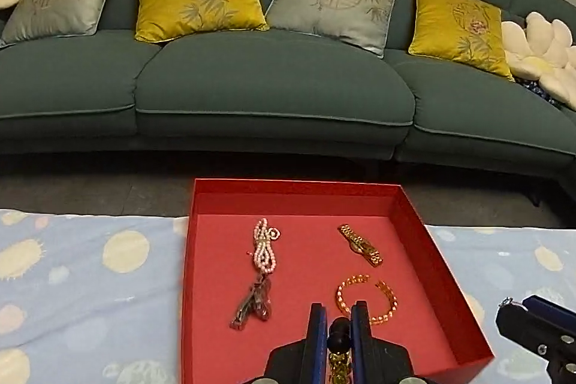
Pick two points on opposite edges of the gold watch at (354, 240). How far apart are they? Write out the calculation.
True size ~ 6.5 cm
Opposite edges: (338, 227), (382, 262)
Apparent size = sqrt((382 - 338)**2 + (262 - 227)**2) = 56 px
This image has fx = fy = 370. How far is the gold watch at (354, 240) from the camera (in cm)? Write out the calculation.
Distance = focal length * true size / apparent size = 370 * 6.5 / 56 = 42.9 cm
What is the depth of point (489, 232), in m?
0.489
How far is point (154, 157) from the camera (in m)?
1.095
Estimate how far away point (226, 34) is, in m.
0.964
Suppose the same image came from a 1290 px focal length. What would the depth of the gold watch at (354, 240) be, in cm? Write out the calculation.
Distance = focal length * true size / apparent size = 1290 * 6.5 / 56 = 149.7 cm
